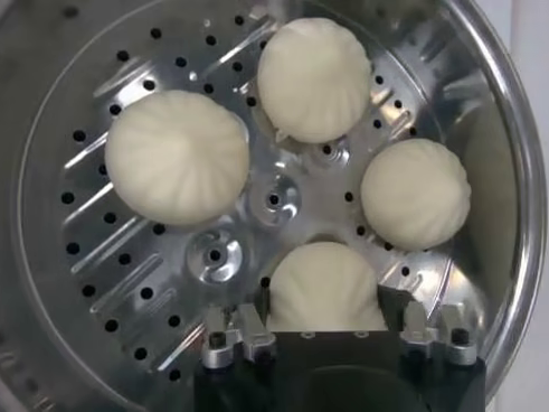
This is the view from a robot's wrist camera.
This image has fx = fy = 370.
(1) What's the range from the camera to the steamed baozi at 325,289, in cm? Leave out the unit.
Solution: 22.9
(2) Let me know the depth of pixel 131,241. I need it in cm. Leave out the unit.
Solution: 22.2
(3) Estimate depth: pixel 441,76. I need it in cm. Leave out the unit.
Solution: 24.4
(4) Let me know the depth of pixel 377,267. I need it in cm. Leave out the unit.
Solution: 25.2
(5) Would pixel 105,96 be more than 40 centimetres from the camera in this shot? Answer yes or no.
Solution: no
